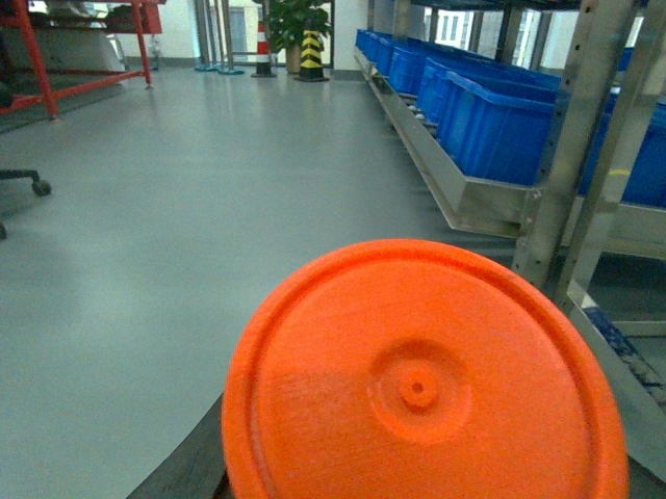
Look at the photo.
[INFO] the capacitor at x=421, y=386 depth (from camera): 7 centimetres
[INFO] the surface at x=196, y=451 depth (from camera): 8 centimetres
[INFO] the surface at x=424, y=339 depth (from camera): 7 centimetres
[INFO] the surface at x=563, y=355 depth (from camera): 7 centimetres
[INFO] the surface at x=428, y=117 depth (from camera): 132 centimetres
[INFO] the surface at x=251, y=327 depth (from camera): 7 centimetres
